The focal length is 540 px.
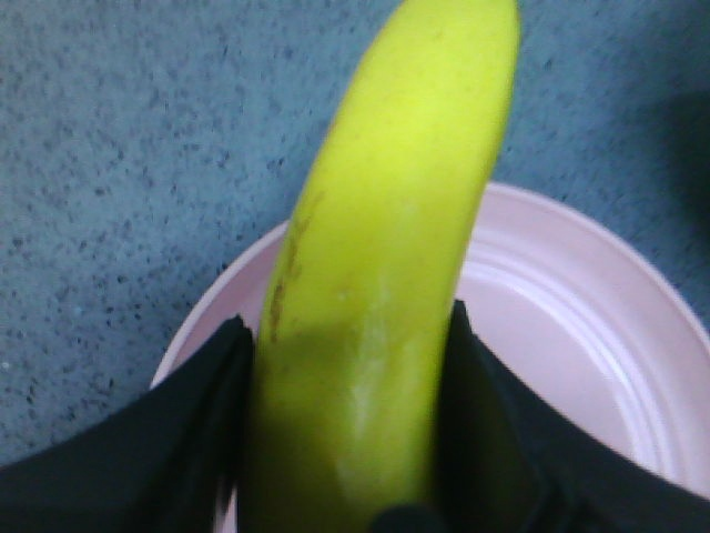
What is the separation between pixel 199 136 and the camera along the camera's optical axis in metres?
0.21

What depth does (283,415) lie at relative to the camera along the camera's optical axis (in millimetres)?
98

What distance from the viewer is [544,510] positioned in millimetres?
68

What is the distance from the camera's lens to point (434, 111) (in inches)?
4.29

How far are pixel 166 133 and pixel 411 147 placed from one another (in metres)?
0.14

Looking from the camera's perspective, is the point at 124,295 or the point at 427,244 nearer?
the point at 427,244

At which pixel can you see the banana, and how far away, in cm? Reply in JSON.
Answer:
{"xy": [383, 279], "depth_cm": 10.0}

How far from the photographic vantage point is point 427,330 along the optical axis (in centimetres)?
10.3

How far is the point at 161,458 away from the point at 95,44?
0.20 meters

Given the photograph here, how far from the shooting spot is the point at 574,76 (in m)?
0.24

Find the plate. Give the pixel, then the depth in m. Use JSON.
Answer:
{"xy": [577, 345], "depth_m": 0.196}

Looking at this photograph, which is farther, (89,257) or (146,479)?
(89,257)

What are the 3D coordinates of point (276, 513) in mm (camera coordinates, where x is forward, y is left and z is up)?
(96, 14, -47)

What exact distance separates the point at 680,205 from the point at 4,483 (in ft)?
0.81

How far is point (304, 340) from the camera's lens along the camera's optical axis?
99mm

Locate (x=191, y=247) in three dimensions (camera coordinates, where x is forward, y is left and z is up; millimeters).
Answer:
(201, 61, -2)

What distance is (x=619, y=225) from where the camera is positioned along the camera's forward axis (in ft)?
0.74

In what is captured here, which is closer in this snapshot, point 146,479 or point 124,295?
point 146,479

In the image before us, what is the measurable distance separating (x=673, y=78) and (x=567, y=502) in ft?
0.81
